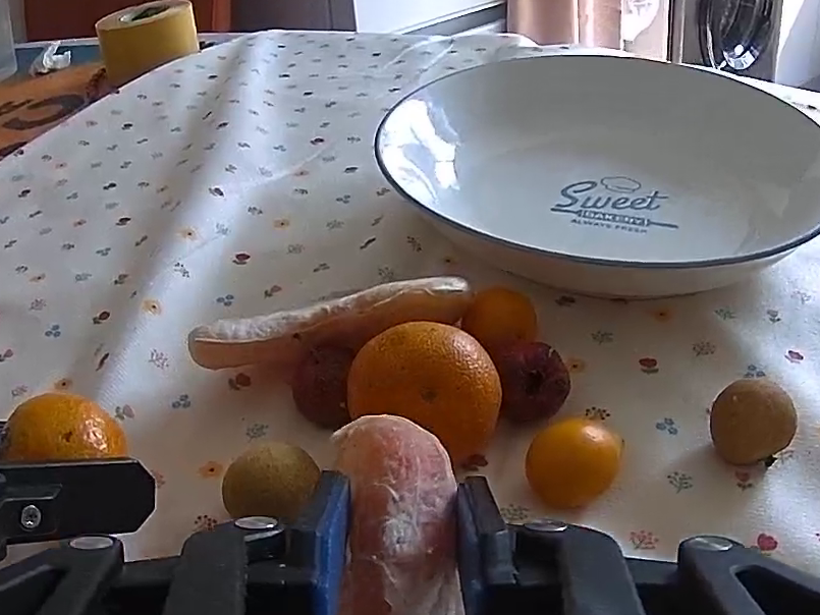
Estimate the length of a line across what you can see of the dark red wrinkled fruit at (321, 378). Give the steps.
True span ≈ 2.5 cm
Edge pixels: (320, 426), (323, 346)
Span in pixels = √((323 - 320)² + (426 - 346)²) = 80 px
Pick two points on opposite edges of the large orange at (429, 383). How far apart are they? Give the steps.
True span ≈ 4.3 cm
Edge pixels: (358, 351), (497, 414)
Span in pixels = √((497 - 358)² + (414 - 351)²) = 153 px
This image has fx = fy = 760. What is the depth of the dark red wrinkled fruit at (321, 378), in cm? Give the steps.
Depth = focal length · true span / span in pixels = 760 · 2.5 / 80 = 23.8 cm
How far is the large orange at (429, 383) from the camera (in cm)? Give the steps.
Depth = focal length · true span / span in pixels = 760 · 4.3 / 153 = 21.4 cm
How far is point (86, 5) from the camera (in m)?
1.129
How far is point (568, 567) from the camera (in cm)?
8.6
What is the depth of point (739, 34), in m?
1.752
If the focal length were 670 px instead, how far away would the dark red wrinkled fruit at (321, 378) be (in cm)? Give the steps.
Depth = focal length · true span / span in pixels = 670 · 2.5 / 80 = 20.9 cm
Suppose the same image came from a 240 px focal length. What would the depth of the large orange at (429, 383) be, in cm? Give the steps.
Depth = focal length · true span / span in pixels = 240 · 4.3 / 153 = 6.7 cm
